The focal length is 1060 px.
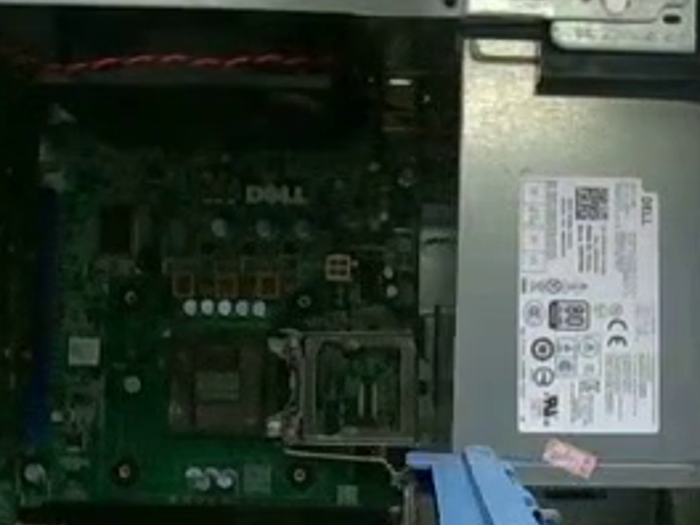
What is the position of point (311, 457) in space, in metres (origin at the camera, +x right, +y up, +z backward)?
(-0.016, -0.083, -0.446)

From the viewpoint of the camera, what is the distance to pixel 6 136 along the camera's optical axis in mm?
417

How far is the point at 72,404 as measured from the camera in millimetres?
459

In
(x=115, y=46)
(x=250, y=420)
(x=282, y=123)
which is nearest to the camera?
(x=115, y=46)

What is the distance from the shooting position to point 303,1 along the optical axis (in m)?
0.312

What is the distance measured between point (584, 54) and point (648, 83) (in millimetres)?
23

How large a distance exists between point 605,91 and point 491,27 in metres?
0.040

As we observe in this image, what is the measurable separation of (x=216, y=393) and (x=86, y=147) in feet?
0.399

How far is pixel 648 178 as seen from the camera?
0.317 metres

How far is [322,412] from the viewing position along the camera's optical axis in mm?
450

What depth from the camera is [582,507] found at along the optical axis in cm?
45.5

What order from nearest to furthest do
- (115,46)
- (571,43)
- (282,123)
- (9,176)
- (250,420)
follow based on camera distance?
(571,43) < (115,46) < (282,123) < (9,176) < (250,420)

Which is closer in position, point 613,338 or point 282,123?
point 613,338

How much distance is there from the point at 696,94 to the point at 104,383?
274mm

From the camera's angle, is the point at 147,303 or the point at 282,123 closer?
the point at 282,123

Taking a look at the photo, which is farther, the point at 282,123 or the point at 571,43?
the point at 282,123

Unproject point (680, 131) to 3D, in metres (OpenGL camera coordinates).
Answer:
(0.101, 0.040, -0.318)

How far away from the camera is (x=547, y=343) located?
0.313 m

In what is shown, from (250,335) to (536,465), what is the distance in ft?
0.589

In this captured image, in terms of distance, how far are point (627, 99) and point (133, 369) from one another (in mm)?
245

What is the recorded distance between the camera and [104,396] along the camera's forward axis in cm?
45.8

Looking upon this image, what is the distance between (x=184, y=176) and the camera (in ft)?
1.531

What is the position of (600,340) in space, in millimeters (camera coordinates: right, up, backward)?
(76, -24, -312)
